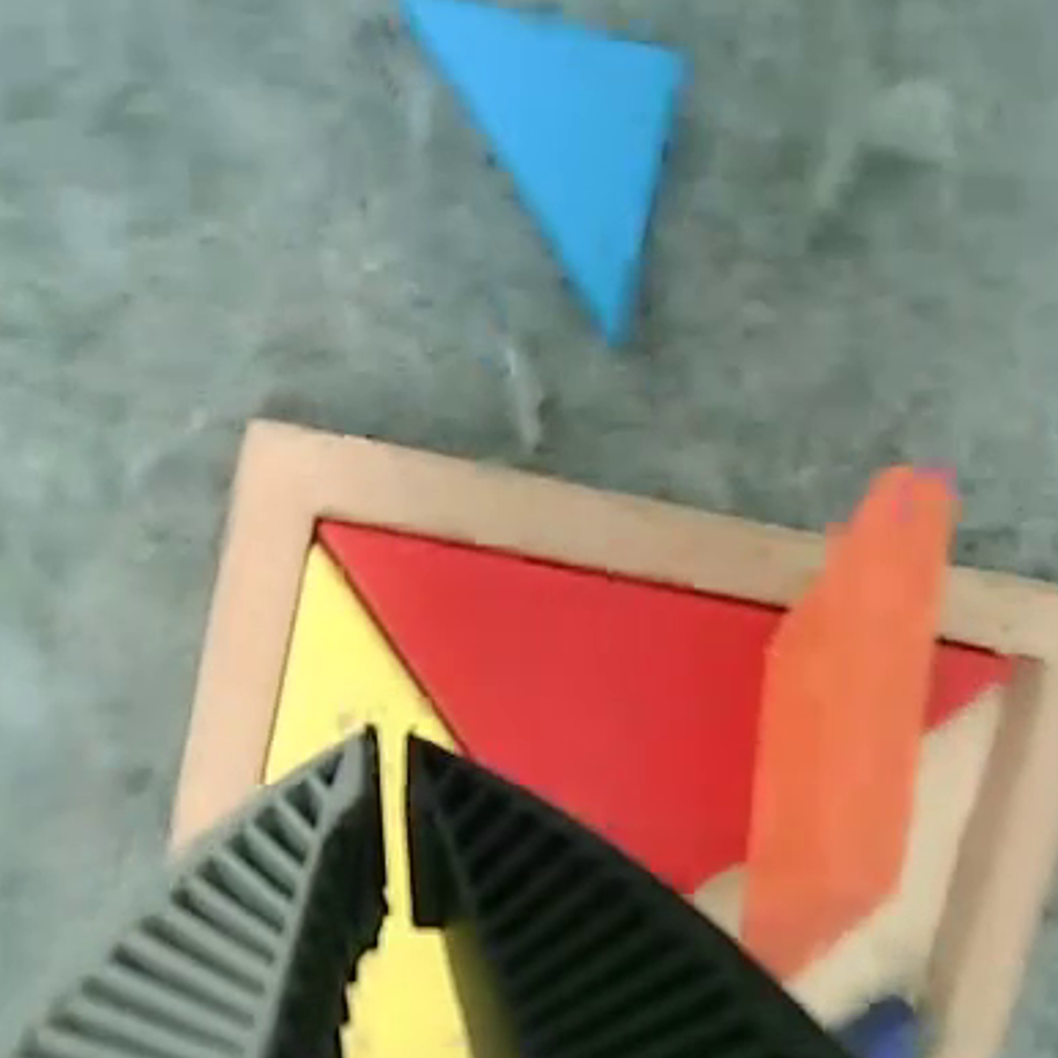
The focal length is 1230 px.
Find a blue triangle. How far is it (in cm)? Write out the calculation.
Position in the image: (572, 118)
Endpoints: (505, 171), (679, 58)
Size in the image = √((679 − 505)² + (171 − 58)²) = 207 px
Actual size ≈ 2.5 cm
Distance = focal length × actual size / size in the image = 1230 × 2.5 / 207 = 14.9 cm
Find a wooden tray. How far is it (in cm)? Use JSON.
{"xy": [466, 507], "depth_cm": 15.4}
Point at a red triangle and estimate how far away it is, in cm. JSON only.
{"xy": [578, 679], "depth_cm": 16.1}
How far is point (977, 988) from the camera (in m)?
0.181
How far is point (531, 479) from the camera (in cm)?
15.5
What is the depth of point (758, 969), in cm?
9.3
